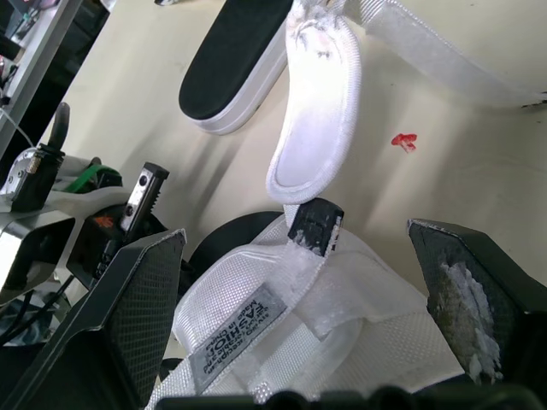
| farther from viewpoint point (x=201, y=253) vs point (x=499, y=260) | Point (x=201, y=253) |
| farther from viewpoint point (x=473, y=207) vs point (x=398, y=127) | Point (x=398, y=127) |
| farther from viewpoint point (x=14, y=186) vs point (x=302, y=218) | Point (x=14, y=186) |
